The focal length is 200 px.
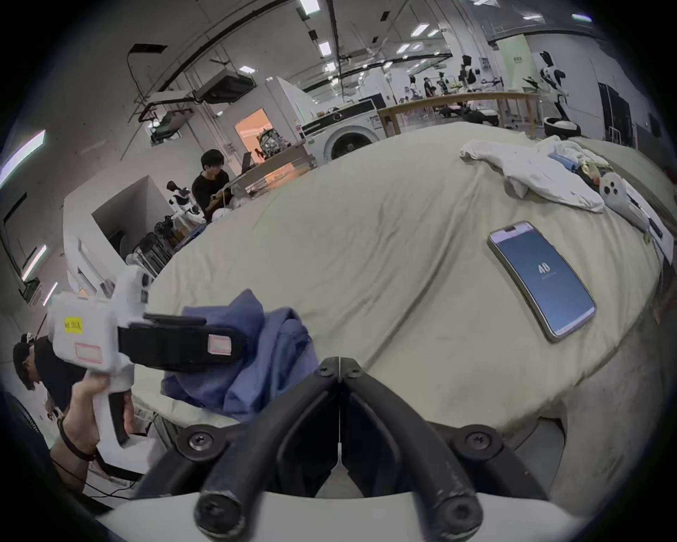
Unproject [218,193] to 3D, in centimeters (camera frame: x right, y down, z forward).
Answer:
(-115.4, -75.1, 161.6)

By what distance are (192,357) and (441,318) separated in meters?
0.24

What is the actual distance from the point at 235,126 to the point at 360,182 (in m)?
7.16

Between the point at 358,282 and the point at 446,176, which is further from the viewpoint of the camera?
the point at 446,176

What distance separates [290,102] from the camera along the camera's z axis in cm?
459.6

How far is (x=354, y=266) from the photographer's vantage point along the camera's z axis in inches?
11.15

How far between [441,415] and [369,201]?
1.271 feet

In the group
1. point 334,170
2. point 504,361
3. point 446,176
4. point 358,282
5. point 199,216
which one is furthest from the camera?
point 199,216

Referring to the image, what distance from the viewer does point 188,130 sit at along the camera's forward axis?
4.06m

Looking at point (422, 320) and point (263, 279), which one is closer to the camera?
point (422, 320)

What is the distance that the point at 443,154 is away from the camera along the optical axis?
0.44m

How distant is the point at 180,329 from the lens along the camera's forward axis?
0.456 feet

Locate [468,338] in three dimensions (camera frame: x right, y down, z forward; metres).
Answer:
(0.115, 0.059, 0.148)

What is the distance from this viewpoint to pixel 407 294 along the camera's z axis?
0.691ft

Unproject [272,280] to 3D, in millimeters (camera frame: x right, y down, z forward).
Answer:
(-117, 17, 344)

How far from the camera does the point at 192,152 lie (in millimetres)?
4421

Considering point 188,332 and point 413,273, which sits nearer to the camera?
point 188,332

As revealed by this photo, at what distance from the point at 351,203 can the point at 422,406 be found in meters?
0.40

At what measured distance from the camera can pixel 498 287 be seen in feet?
0.53

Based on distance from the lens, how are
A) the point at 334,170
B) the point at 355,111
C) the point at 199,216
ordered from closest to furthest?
the point at 334,170 → the point at 355,111 → the point at 199,216

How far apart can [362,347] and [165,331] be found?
0.617 ft

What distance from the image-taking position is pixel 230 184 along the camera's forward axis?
1.60 m

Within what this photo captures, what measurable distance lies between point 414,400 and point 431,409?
17 mm
